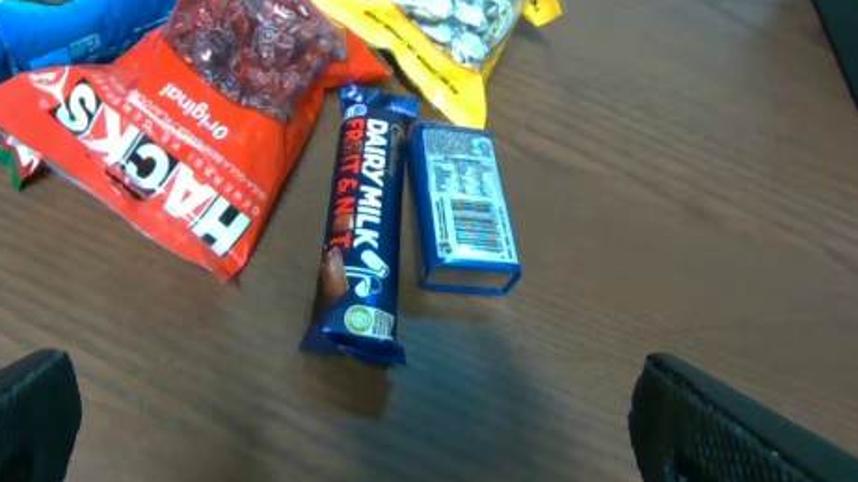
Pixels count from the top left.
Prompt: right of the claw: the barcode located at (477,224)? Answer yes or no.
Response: yes

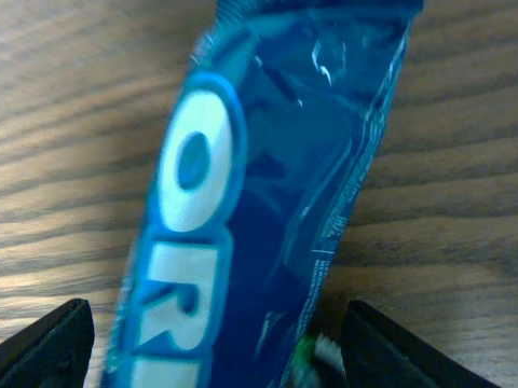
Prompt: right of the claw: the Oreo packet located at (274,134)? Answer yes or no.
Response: yes

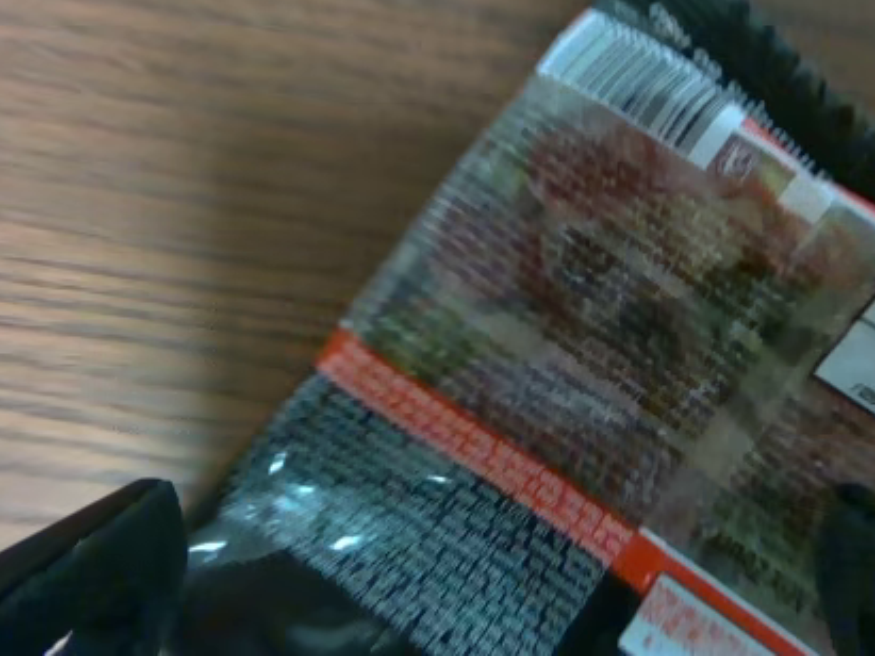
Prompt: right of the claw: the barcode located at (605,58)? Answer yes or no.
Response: yes

